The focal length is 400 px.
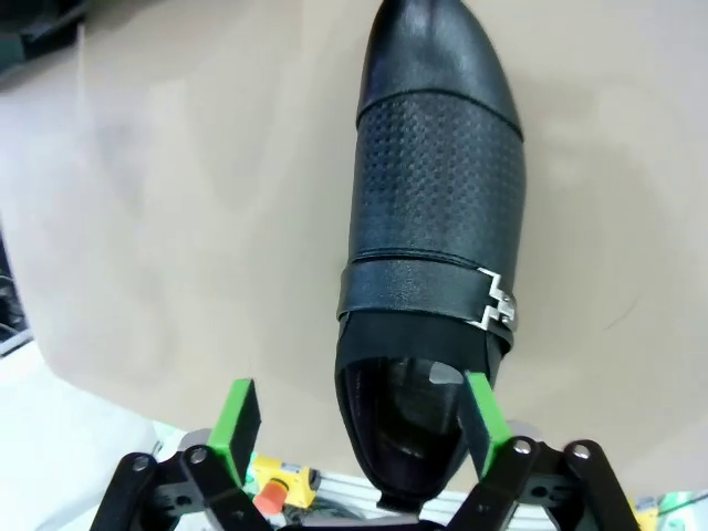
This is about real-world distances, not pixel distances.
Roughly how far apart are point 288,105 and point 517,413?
0.847ft

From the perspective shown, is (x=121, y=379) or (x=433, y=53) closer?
(x=433, y=53)

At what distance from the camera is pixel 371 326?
162mm

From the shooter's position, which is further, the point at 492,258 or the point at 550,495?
the point at 492,258

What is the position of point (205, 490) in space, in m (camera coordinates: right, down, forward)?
(-0.035, 0.051, 0.080)

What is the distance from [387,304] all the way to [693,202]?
196 mm

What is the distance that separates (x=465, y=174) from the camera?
0.163 m

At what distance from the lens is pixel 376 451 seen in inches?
7.50

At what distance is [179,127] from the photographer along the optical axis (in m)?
0.261

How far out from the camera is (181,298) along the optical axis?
0.316 metres

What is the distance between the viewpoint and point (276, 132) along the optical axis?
0.242 m

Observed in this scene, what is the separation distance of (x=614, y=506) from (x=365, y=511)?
58.3 cm

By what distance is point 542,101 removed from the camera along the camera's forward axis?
0.189 m

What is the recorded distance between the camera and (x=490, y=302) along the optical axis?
16.0 centimetres

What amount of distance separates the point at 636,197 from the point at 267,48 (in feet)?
0.791

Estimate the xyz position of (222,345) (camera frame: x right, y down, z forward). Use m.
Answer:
(-0.109, 0.060, 0.319)

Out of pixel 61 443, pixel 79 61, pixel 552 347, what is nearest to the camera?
pixel 552 347

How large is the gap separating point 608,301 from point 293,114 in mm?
227

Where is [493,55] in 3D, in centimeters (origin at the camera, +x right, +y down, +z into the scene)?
(7.1, -11.1, 17.5)

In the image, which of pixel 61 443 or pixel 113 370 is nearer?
pixel 113 370

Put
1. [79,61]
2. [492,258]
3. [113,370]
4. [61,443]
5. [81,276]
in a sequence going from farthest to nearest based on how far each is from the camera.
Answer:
1. [61,443]
2. [113,370]
3. [81,276]
4. [79,61]
5. [492,258]

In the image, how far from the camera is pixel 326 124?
23.0cm

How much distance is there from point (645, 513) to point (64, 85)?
2.661ft
